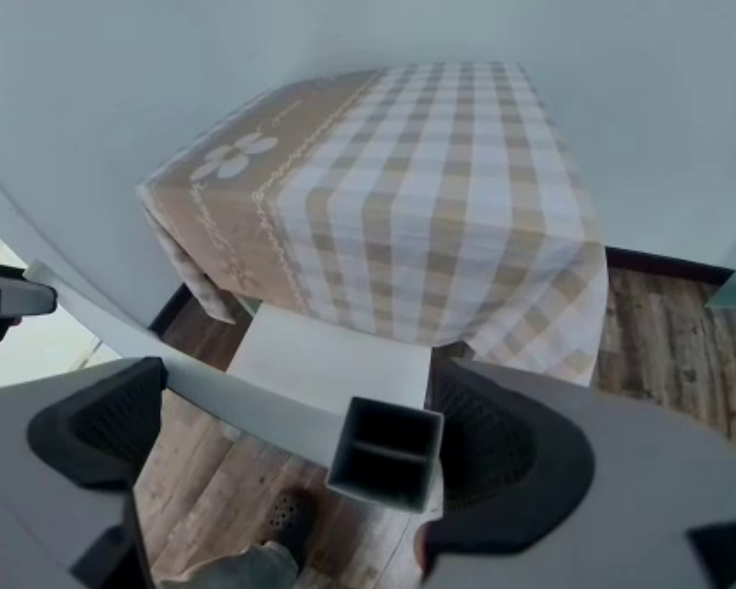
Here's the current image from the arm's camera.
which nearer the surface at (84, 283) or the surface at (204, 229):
the surface at (204, 229)
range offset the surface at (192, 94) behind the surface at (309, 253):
41.8 cm
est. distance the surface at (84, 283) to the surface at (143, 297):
28.7 cm
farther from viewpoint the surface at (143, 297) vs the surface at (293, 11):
the surface at (143, 297)
